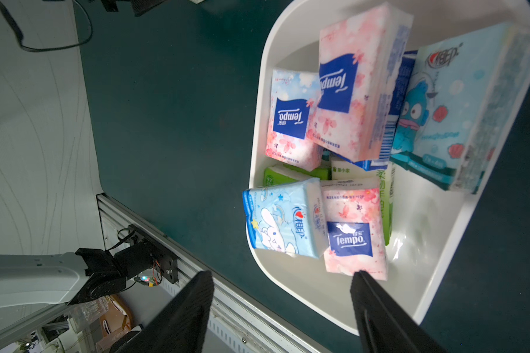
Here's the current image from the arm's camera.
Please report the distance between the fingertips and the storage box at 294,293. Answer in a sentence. The storage box at 294,293 is located 12.5 cm from the end effector's fingertips.
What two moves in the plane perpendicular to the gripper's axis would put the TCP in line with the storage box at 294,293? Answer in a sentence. To center the storage box at 294,293 on the tool axis, the gripper moves 1.3 cm to the right and 10.4 cm down.
